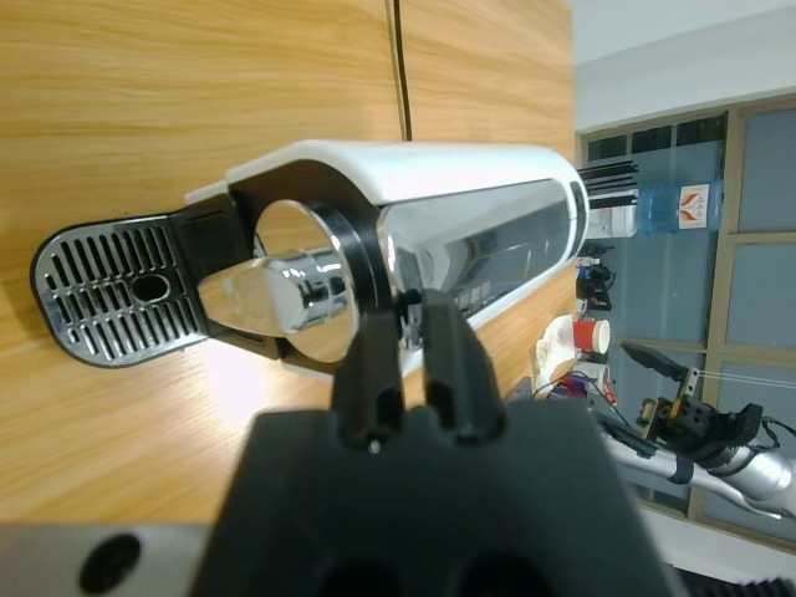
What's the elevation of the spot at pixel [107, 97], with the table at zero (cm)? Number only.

0.0

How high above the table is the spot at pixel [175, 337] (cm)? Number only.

2.6

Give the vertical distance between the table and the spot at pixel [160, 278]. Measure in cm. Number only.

2.6

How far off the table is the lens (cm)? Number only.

29.4

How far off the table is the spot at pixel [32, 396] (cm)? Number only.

0.0

